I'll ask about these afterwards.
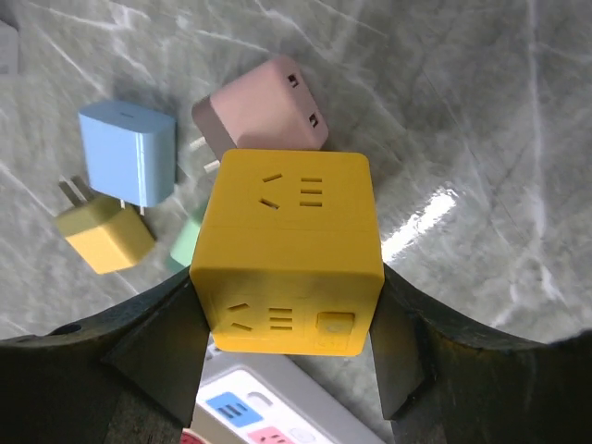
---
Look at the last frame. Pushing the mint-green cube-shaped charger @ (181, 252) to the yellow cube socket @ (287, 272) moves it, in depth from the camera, closer
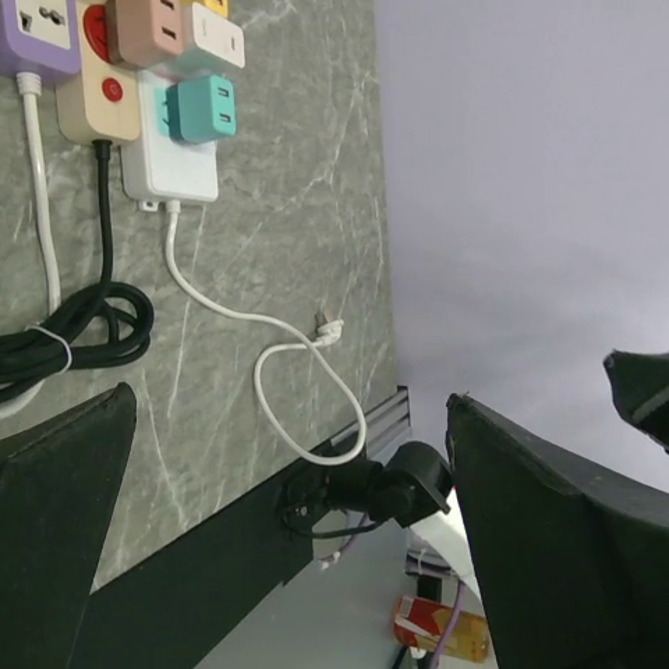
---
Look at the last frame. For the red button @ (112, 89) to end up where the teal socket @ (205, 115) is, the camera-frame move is 0.058 meters to the right, 0.008 meters down and 0.024 meters forward.
